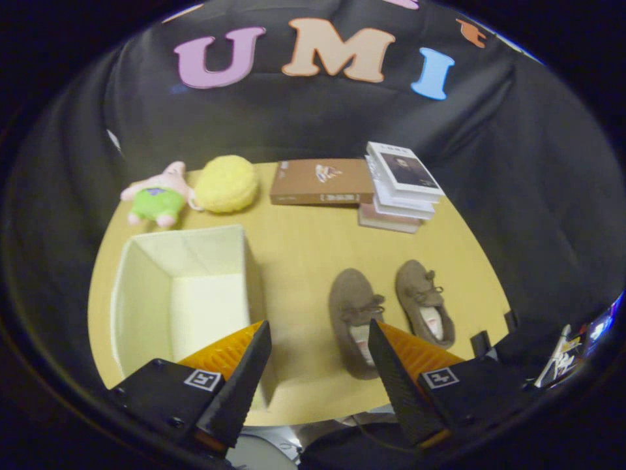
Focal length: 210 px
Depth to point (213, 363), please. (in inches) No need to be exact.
Estimated at 3 in.
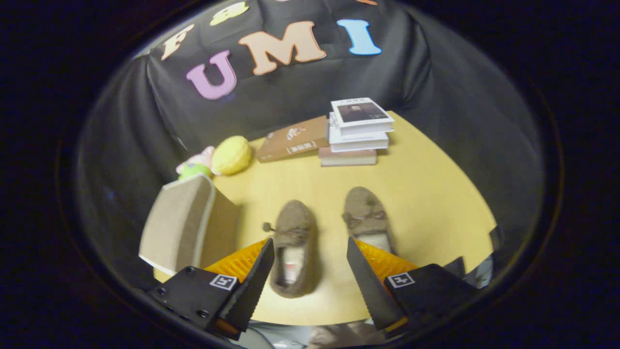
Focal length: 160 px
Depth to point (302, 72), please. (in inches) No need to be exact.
Estimated at 24 in.
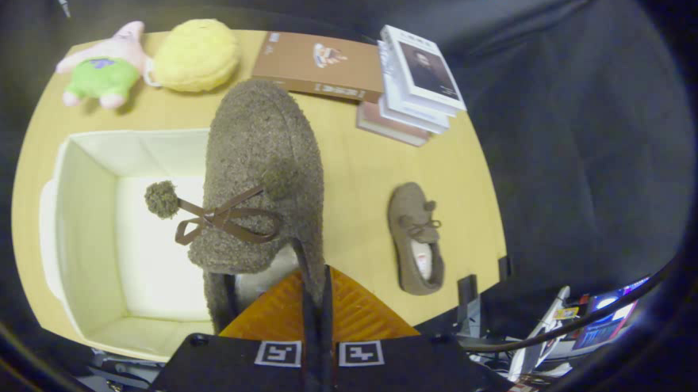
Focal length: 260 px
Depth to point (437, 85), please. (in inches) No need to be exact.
Estimated at 20 in.
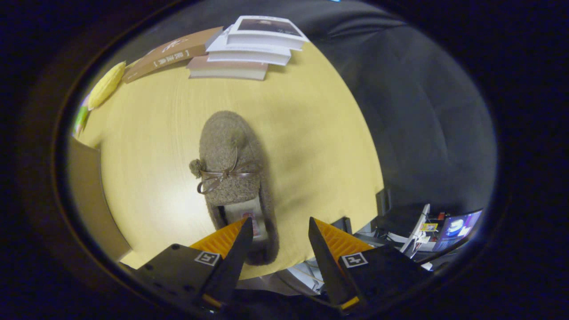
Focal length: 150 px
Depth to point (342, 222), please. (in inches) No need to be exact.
Estimated at 11 in.
